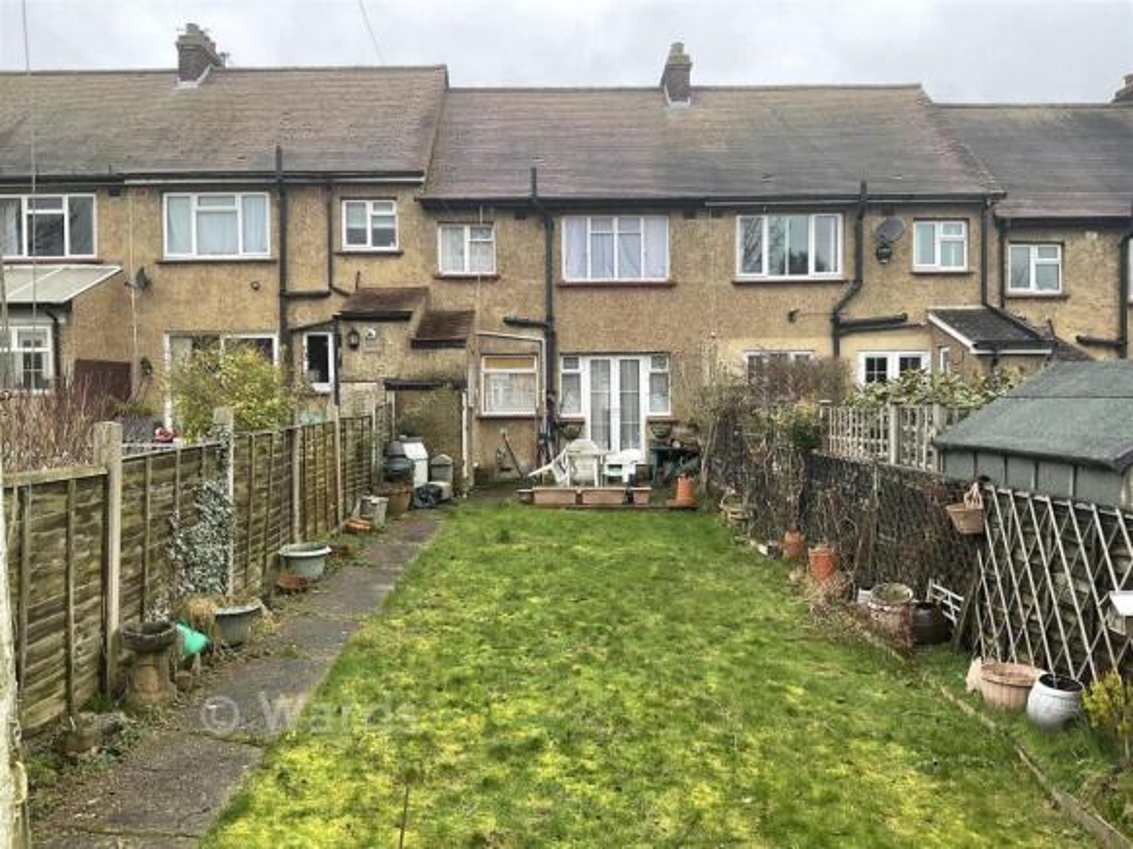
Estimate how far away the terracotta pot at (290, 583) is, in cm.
835.0
